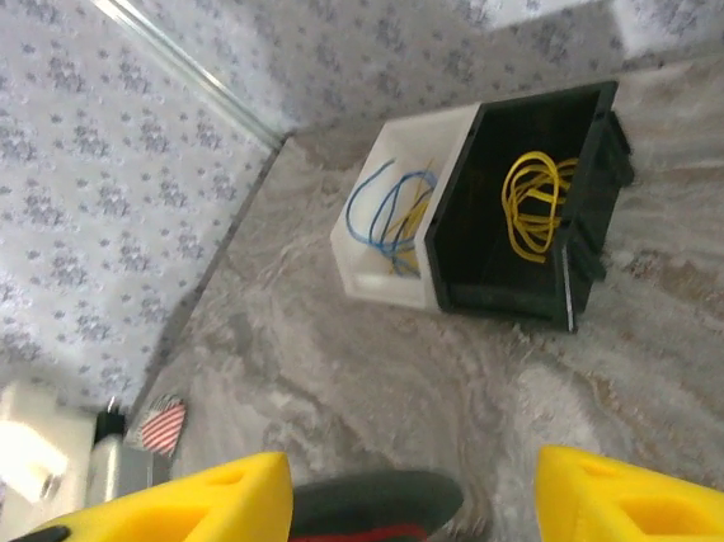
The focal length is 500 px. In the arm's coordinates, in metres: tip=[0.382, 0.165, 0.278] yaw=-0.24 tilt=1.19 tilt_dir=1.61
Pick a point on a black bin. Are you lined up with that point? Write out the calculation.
Black bin: pixel (508, 298)
Spot straight below the gripper: below the picture
Offset right in the picture ≈ -0.055 m
Offset up in the picture ≈ 0.188 m
Picture right, in the arm's axes = (cos(yaw), sin(yaw)) = (cos(-0.24), sin(-0.24)) = (0.971, -0.238)
Picture up, in the arm's axes = (-sin(yaw), cos(yaw)) = (0.238, 0.971)
Move = offset right × picture right + offset up × picture up = -0.055 × (0.971, -0.238) + 0.188 × (0.238, 0.971) = (-0.009, 0.196) m
Target = tip + move = (0.382, 0.165) + (-0.009, 0.196) = (0.373, 0.361) m
Distance to move = √((-0.009)² + 0.196²) = 0.196 m
Lined up (within 0.02 m)? 0.196 ≥ 0.02, so no
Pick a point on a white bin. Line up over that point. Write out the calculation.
White bin: pixel (370, 272)
Spot straight below the gripper: below the picture
Offset right in the picture ≈ -0.200 m
Offset up in the picture ≈ 0.291 m
Picture right, in the arm's axes = (cos(yaw), sin(yaw)) = (cos(-0.24), sin(-0.24)) = (0.971, -0.238)
Picture up, in the arm's axes = (-sin(yaw), cos(yaw)) = (0.238, 0.971)
Move = offset right × picture right + offset up × picture up = -0.200 × (0.971, -0.238) + 0.291 × (0.238, 0.971) = (-0.125, 0.330) m
Target = tip + move = (0.382, 0.165) + (-0.125, 0.330) = (0.257, 0.495) m
Distance to move = √((-0.125)² + 0.330²) = 0.353 m
Already lined up (within 0.02 m)? 0.353 ≥ 0.02, so no
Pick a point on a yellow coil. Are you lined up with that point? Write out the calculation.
Yellow coil: pixel (534, 202)
Spot straight below the gripper: below the picture
Offset right in the picture ≈ -0.026 m
Offset up in the picture ≈ 0.296 m
Picture right, in the arm's axes = (cos(yaw), sin(yaw)) = (cos(-0.24), sin(-0.24)) = (0.971, -0.238)
Picture up, in the arm's axes = (-sin(yaw), cos(yaw)) = (0.238, 0.971)
Move = offset right × picture right + offset up × picture up = -0.026 × (0.971, -0.238) + 0.296 × (0.238, 0.971) = (0.045, 0.294) m
Target = tip + move = (0.382, 0.165) + (0.045, 0.294) = (0.427, 0.459) m
Distance to move = √(0.045² + 0.294²) = 0.297 m
Lined up (within 0.02 m)? 0.297 ≥ 0.02, so no
